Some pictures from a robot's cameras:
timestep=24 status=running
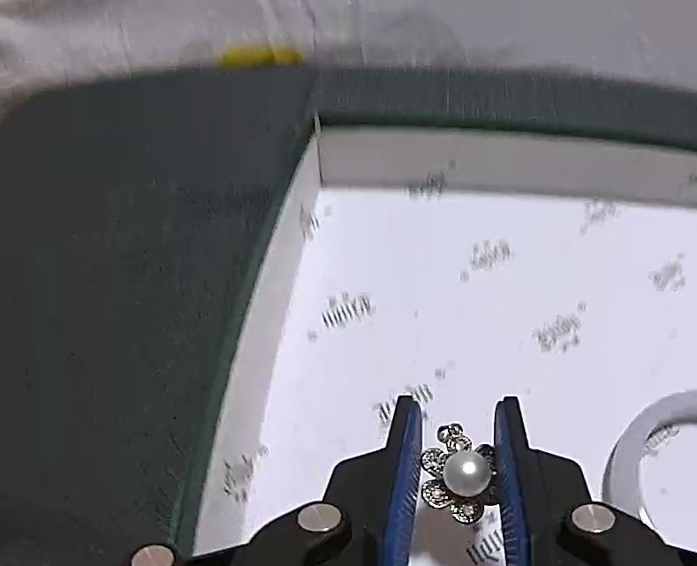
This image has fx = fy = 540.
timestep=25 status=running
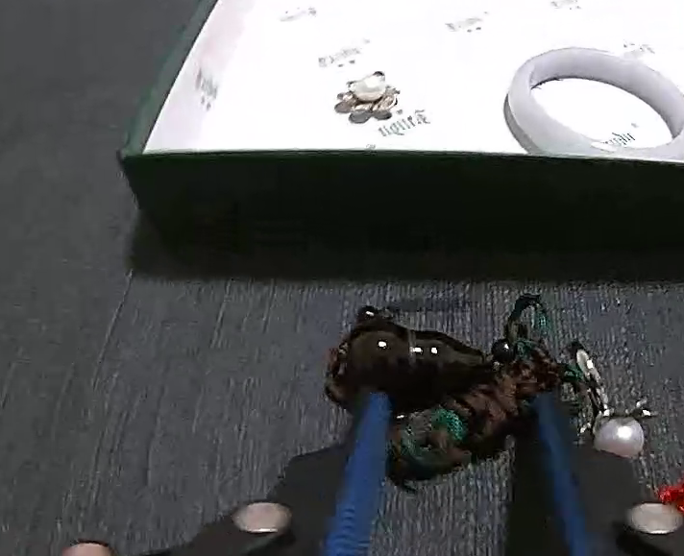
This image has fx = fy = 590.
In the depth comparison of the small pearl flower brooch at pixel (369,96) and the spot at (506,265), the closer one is the spot at (506,265).
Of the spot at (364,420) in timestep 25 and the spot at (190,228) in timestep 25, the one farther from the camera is the spot at (190,228) in timestep 25.
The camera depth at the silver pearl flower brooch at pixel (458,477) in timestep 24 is 12 cm.
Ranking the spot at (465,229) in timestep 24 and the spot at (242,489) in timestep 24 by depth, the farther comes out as the spot at (465,229) in timestep 24.
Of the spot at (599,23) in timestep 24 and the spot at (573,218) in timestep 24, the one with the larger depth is the spot at (599,23) in timestep 24.
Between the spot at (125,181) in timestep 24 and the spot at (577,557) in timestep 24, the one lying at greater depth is the spot at (125,181) in timestep 24.
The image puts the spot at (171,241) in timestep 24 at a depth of 23 cm.
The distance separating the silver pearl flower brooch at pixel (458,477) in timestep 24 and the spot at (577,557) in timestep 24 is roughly 6 cm.
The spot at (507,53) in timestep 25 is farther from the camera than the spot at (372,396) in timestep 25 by 10 cm.
